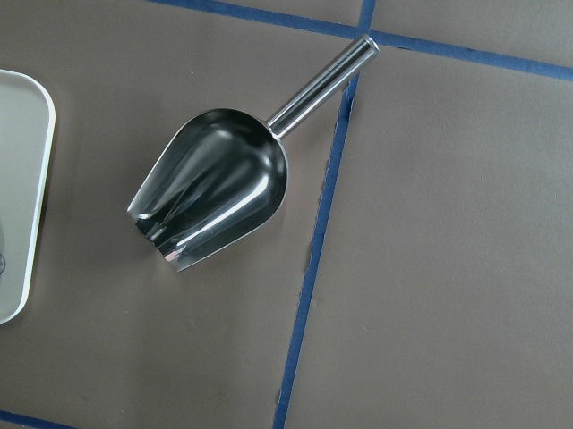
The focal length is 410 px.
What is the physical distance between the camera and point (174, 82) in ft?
1.155

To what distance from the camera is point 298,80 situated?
1.135 ft

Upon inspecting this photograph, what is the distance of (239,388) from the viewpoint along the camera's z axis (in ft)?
1.218

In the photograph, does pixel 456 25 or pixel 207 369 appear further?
pixel 207 369

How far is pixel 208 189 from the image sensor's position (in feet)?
1.079

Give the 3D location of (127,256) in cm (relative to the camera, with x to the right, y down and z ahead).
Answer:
(-14.2, 3.9, 36.8)

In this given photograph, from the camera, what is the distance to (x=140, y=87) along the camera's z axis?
354 millimetres

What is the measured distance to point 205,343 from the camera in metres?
0.370

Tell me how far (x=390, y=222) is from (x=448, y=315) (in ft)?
0.312

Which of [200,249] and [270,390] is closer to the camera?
[200,249]

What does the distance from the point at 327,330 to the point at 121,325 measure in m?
0.185

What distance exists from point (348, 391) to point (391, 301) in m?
0.090

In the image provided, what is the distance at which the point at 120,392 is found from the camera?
0.378 m

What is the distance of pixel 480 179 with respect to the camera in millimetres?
344

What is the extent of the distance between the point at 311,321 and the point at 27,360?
26.4 cm

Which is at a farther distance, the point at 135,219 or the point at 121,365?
the point at 121,365

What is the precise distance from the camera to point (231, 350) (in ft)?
1.211

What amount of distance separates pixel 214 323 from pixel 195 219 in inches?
3.89

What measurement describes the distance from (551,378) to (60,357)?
437mm

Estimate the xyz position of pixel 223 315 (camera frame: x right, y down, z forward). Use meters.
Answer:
(-0.057, 0.091, 0.367)

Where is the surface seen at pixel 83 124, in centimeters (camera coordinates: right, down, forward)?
(-17.7, -7.7, 35.9)
